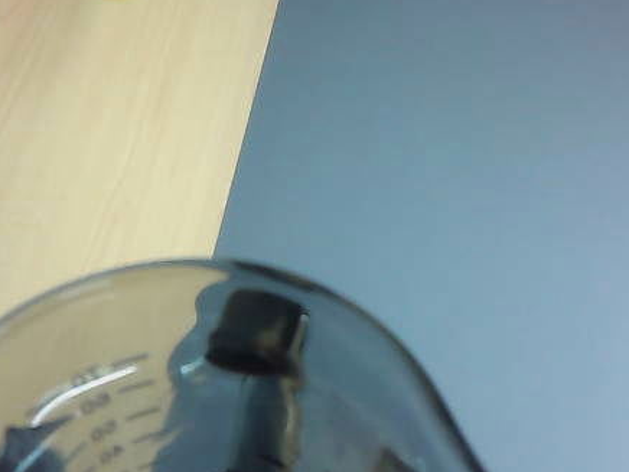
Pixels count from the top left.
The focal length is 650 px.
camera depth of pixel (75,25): 433 mm
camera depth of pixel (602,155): 763 mm
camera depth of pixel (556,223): 748 mm
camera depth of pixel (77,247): 469 mm
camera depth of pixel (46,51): 409 mm
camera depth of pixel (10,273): 406 mm
